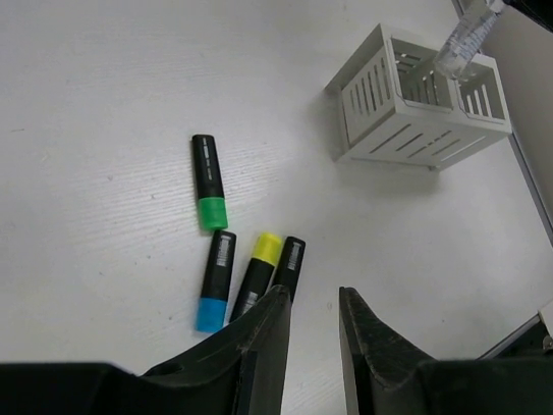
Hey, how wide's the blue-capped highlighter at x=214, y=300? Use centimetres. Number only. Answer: 2.5
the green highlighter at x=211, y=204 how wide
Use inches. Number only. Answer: 1.0
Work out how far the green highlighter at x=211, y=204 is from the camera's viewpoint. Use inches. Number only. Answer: 16.1
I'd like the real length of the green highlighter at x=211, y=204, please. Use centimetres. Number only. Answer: 10.3
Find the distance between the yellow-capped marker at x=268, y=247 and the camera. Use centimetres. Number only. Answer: 43.3
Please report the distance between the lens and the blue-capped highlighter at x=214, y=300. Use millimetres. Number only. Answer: 393
